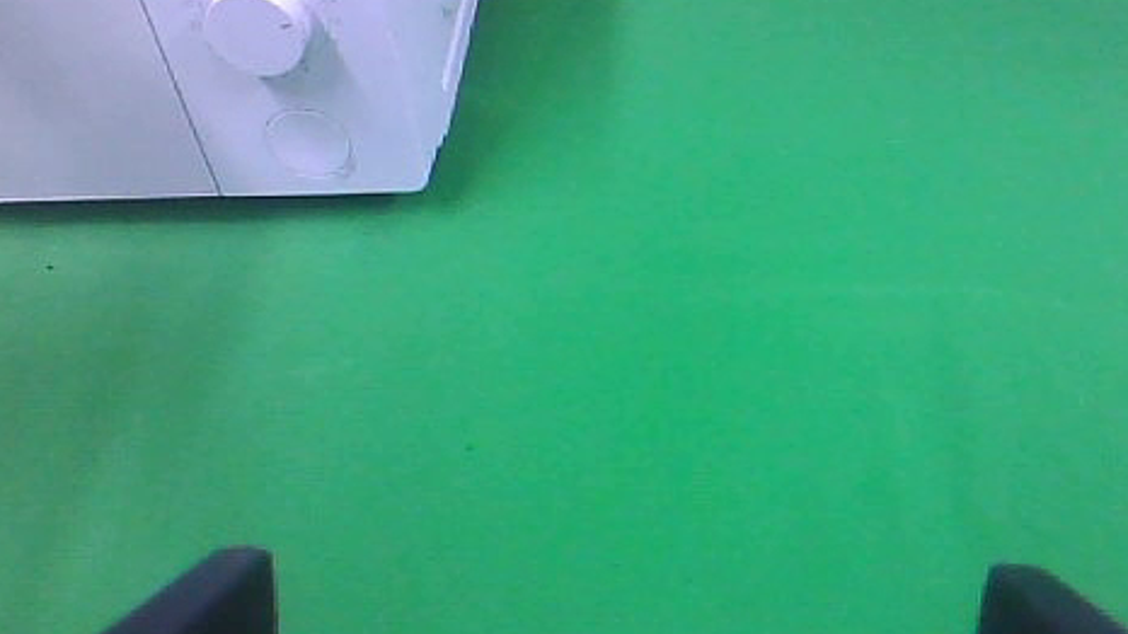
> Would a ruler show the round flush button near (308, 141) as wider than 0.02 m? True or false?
true
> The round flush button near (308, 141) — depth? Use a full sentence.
The camera is separated from the round flush button near (308, 141) by 0.506 m.
